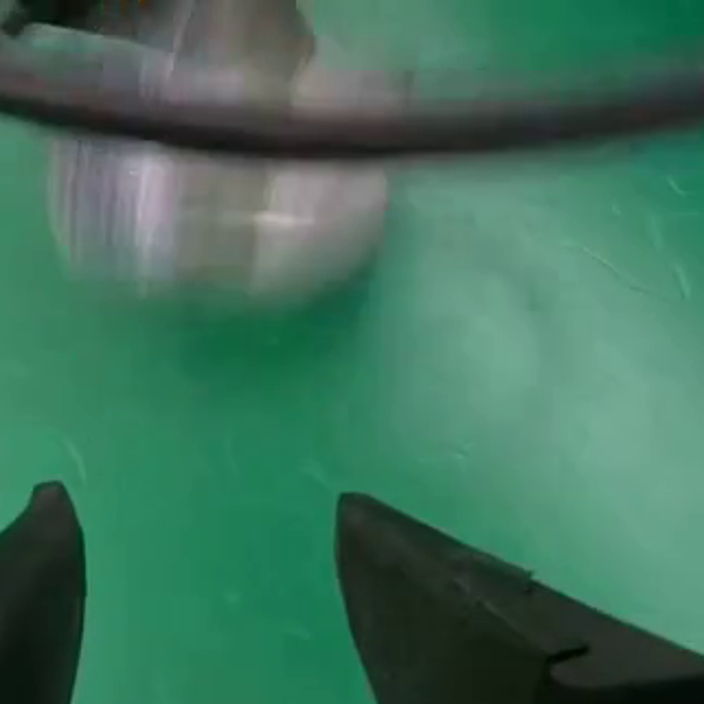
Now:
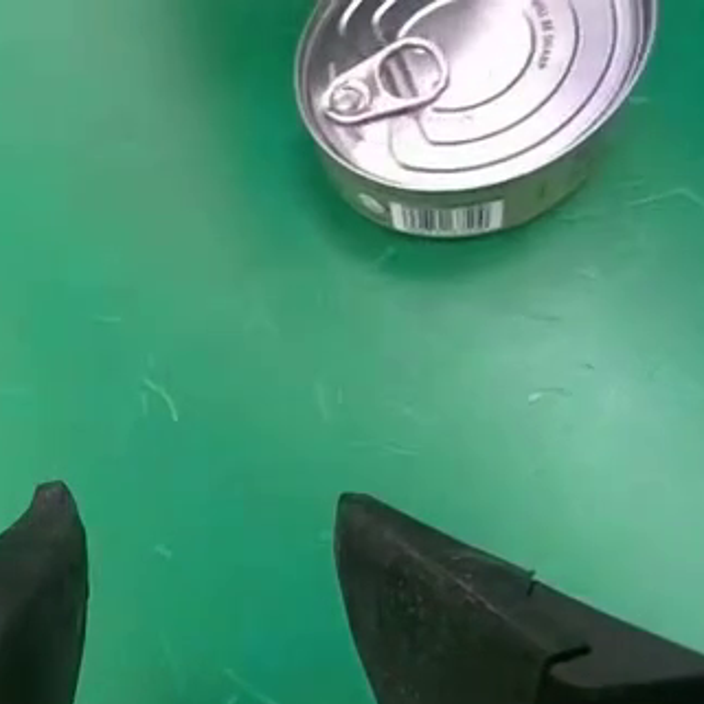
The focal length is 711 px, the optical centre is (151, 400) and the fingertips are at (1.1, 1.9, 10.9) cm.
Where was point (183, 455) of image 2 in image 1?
[95, 513]
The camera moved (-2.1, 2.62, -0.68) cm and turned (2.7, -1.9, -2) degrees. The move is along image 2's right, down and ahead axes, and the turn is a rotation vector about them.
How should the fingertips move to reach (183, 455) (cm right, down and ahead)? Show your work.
Same point in image 1: (95, 513)
Lens distortion: small
Corrected for the turn = (95, 513) rotated by (-2.7, 1.9, 2) degrees = (114, 546)
Parallax in y = 546 - 455 = 91 px
Pixels from centre = 546 - 400 = 146 px
Depth = (focal length * move down - pixels from centre * move ahead) / parallax = (711 * 2.62 - 146 * (-0.68)) / 91 = (1862.82 - (-99.28)) / 91 = 1962.1 / 91 = 21.6 cm
Right of the camera = (x - centre x) * depth / focal length = (183 - 151) * 21.6 / 711 = 1.0 cm
Down from the camera = (y - centre y) * depth / focal length = (455 - 400) * 21.6 / 711 = 1.7 cm
Offset = (right, down, depth) - fingertips = (1.0, 1.7, 21.6) - (1.1, 1.9, 10.9) = (-0.1, -0.2, 10.7) cm
Would the fingertips close on that exact spot? no
